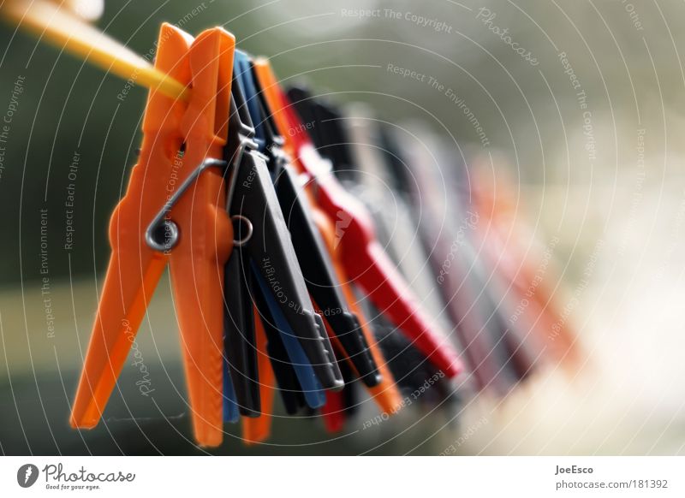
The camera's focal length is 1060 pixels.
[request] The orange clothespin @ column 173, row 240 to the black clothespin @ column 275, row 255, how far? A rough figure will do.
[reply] 19 mm.
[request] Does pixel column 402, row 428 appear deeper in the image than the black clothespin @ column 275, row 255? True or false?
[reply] True.
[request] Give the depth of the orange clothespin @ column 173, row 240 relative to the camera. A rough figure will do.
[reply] 198 mm.
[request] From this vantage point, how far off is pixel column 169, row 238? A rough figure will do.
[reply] 198 mm.
